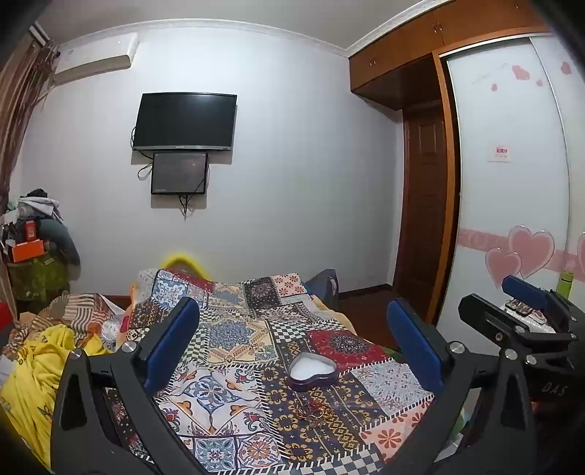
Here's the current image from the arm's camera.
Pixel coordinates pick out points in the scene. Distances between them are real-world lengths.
<question>Any idea how far the spot at pixel (218, 215) is from the spot at pixel (285, 176)?</question>
<answer>0.59 m</answer>
<question>Distance, the spot at pixel (373, 351) to the spot at pixel (325, 390)?</question>
<answer>0.18 m</answer>
<question>The spot at pixel (154, 228) vs the spot at pixel (285, 176): is the first one farther from the camera? (yes/no)</question>
<answer>No</answer>
<question>Depth estimate for the spot at pixel (344, 285), please.</question>
<answer>2.13 m</answer>
<question>Would you say the spot at pixel (218, 215) is behind the spot at pixel (373, 351), depth-wise, from the camera's view? (yes/no)</question>
<answer>Yes</answer>
<question>What is the distance between the camera and the spot at pixel (325, 390)?</question>
<answer>0.36 m</answer>
<question>what depth is the spot at pixel (202, 195) at</question>
<answer>1.50 m</answer>
<question>The spot at pixel (344, 285) to the spot at pixel (202, 195), how far?</question>
<answer>1.52 m</answer>
